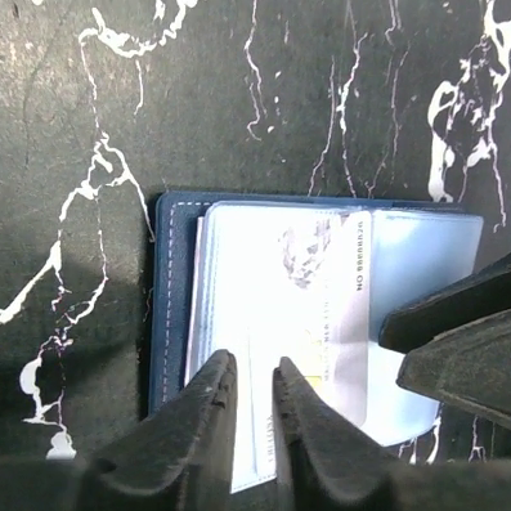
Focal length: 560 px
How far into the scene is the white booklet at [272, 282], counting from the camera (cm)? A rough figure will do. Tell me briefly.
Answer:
Approximately 18 centimetres.
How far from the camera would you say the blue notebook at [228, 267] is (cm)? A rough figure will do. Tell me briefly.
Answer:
Somewhere near 17 centimetres.
